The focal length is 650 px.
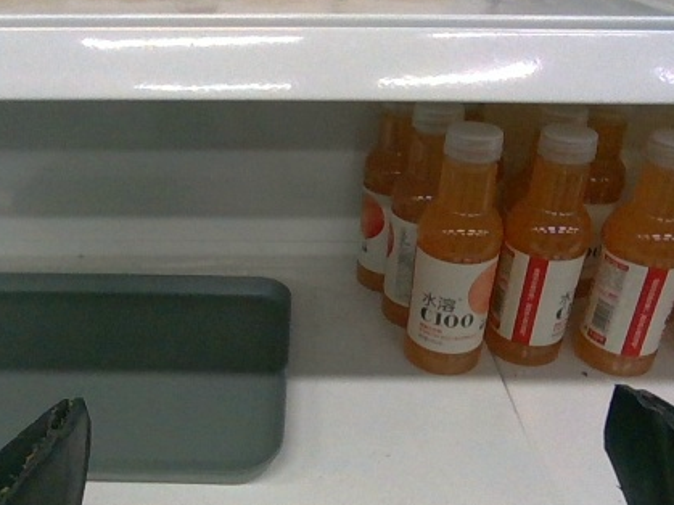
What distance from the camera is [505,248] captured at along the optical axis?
1.695 feet

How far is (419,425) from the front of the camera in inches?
18.73

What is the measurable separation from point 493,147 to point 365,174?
0.164m

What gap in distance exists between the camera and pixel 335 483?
42.0cm

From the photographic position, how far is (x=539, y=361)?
0.547m

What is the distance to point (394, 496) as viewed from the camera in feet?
1.359

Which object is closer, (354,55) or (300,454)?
(354,55)

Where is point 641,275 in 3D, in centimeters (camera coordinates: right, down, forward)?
(22.7, 1.8, 50.3)

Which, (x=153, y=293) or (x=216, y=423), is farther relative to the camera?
(x=153, y=293)

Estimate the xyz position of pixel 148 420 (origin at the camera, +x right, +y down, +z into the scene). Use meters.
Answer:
(-0.136, 0.122, 0.456)

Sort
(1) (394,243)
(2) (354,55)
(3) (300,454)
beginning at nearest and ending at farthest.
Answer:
(2) (354,55)
(3) (300,454)
(1) (394,243)

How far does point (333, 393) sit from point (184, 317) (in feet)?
0.545

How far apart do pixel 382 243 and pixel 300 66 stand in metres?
0.352

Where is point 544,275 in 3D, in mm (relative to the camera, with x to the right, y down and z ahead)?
(158, 18, 510)

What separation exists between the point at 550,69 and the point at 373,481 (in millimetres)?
279

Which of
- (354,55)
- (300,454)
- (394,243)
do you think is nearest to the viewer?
(354,55)

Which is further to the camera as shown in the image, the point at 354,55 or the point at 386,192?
the point at 386,192

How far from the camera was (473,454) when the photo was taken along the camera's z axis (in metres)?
0.453

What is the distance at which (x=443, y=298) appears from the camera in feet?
1.628

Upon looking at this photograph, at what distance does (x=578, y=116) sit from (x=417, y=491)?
302 millimetres

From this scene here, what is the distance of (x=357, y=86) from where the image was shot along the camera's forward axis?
0.266 metres

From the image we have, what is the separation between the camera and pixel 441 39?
0.865 feet

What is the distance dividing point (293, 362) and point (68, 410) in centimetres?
44.9
